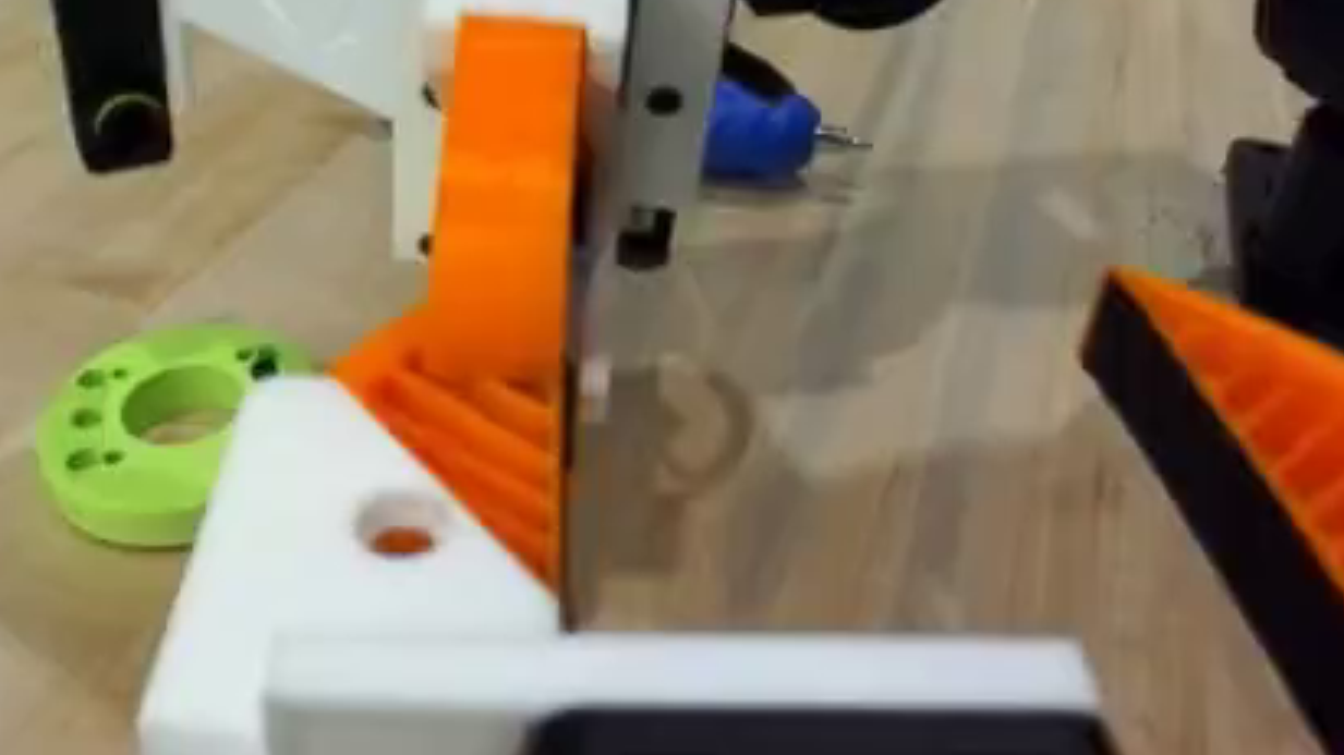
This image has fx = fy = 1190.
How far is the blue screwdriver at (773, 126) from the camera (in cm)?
51.5
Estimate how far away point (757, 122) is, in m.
0.507
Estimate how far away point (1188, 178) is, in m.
0.541
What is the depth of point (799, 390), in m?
0.419
